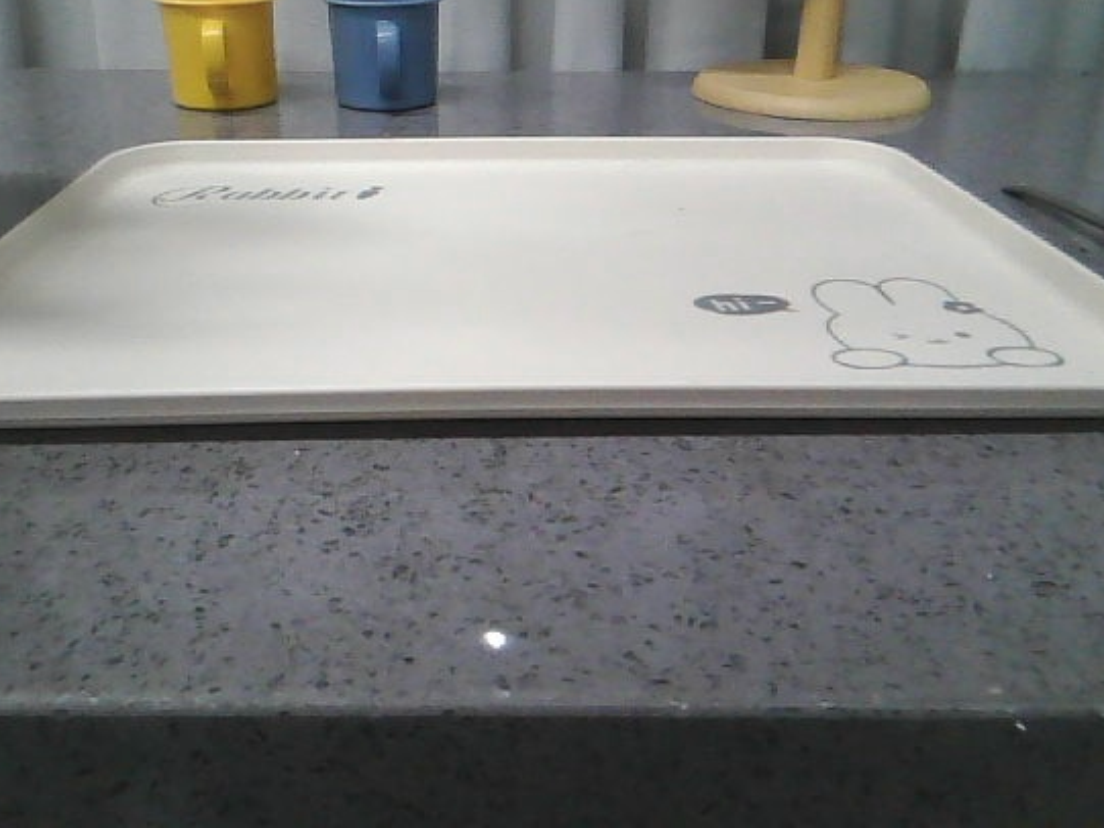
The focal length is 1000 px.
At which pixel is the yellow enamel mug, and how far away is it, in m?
(219, 41), 0.600 m
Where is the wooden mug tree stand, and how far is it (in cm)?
(813, 86), 66.2 cm
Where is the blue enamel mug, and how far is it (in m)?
(382, 39), 0.604 m
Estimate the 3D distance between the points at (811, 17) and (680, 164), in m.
0.23
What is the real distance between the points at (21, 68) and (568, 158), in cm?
52.3
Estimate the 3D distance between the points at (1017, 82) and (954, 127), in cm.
5.7
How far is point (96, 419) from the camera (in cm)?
26.0
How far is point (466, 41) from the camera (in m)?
0.76
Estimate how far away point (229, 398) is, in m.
0.26
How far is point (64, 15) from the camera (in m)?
0.82
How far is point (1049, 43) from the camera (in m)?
0.83
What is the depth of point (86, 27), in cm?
82.2
